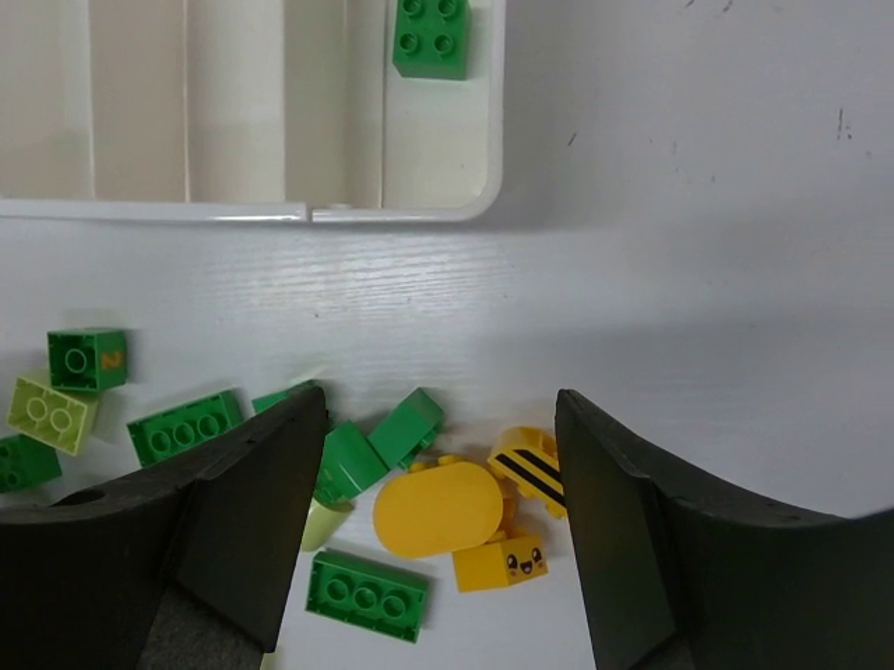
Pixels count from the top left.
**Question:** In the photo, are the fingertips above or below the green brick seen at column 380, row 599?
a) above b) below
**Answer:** a)

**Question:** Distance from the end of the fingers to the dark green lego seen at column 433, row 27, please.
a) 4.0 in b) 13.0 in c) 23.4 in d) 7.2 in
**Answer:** d)

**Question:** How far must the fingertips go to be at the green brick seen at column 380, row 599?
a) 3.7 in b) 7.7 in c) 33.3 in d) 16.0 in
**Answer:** b)

